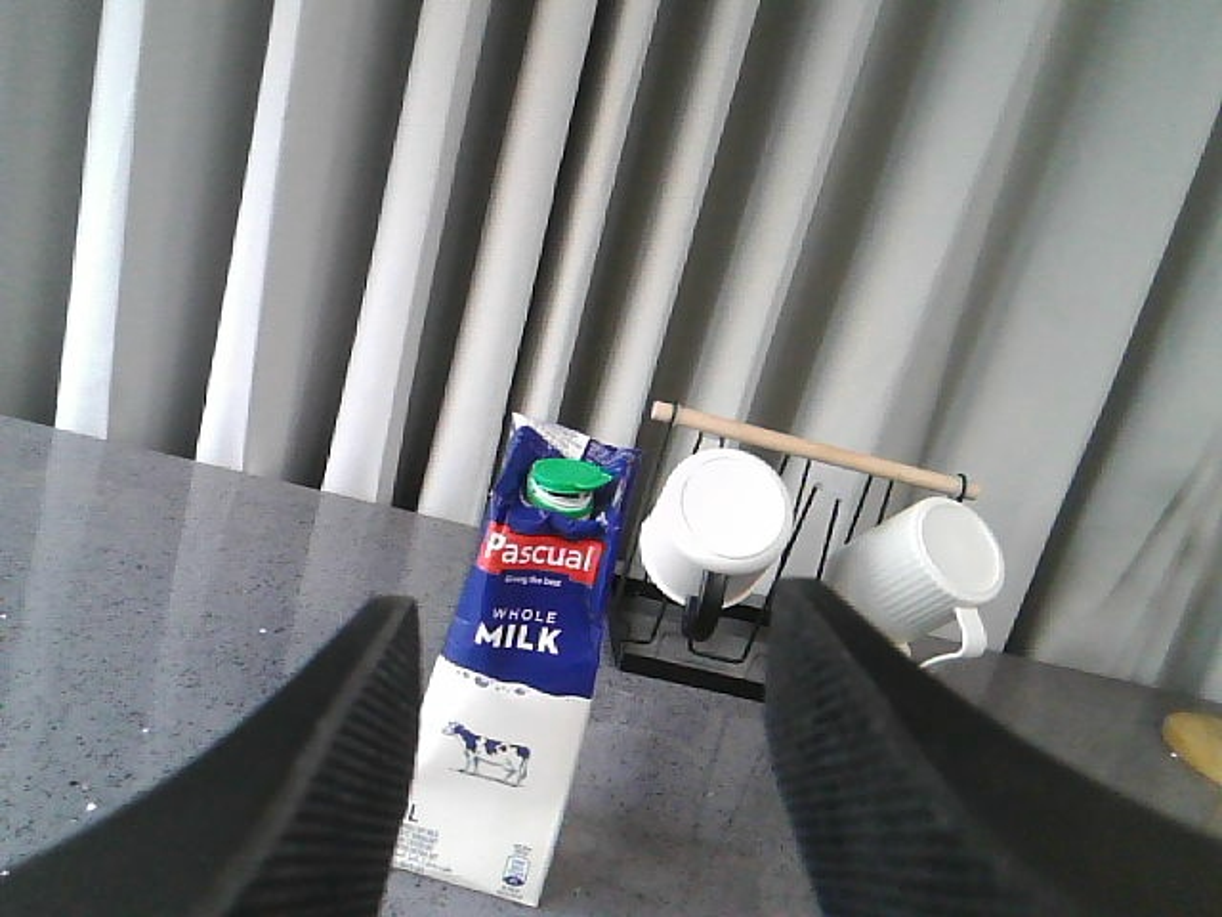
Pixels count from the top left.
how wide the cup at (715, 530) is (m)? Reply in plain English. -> 0.084 meters
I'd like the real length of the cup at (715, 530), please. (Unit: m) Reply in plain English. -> About 0.118 meters, I think.
